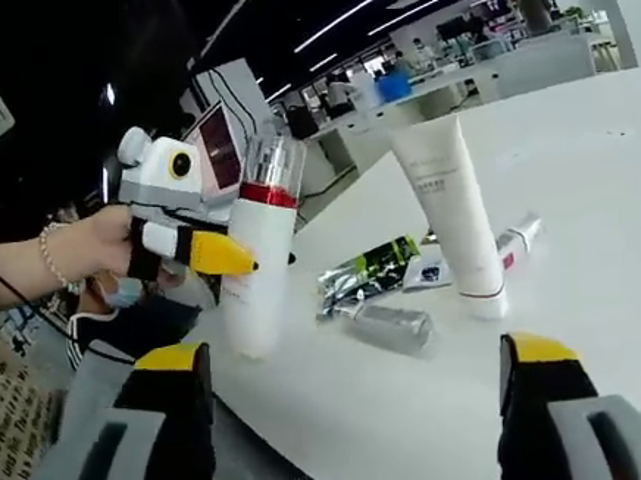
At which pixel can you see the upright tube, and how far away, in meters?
[450,201], 0.210 meters

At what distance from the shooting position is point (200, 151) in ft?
2.672

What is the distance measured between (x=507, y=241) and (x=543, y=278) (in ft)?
0.184

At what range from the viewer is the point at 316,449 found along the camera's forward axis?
0.227 meters

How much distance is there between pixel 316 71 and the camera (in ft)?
16.503

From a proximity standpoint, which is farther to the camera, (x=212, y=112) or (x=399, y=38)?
(x=399, y=38)

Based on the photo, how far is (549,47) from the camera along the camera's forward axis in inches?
28.70

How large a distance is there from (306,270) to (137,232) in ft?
1.133

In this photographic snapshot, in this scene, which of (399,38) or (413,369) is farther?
(399,38)

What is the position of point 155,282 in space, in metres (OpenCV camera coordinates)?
(-0.167, 0.046, 0.280)

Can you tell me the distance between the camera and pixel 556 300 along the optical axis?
214 millimetres

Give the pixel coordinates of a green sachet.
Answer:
(372, 270)

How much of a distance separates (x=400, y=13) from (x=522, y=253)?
18.750ft

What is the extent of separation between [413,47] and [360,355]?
18.563ft

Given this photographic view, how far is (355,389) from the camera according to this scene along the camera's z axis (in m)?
0.270

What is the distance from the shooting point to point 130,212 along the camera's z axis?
23.3 cm

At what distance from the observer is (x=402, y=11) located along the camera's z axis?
164.44 inches

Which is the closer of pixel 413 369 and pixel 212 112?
pixel 413 369

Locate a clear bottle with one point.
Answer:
(388,323)

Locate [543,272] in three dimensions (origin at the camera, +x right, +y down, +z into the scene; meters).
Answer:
(0.218, 0.039, 0.249)
